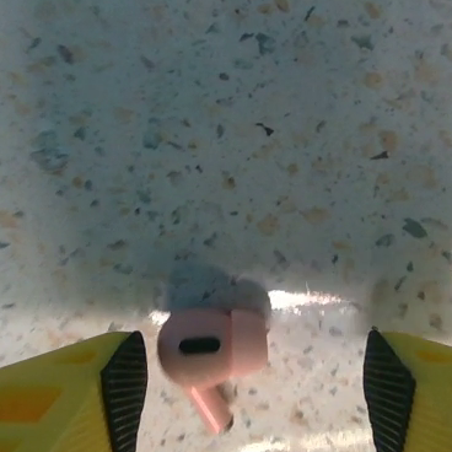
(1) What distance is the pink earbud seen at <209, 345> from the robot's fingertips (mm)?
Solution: 9mm.
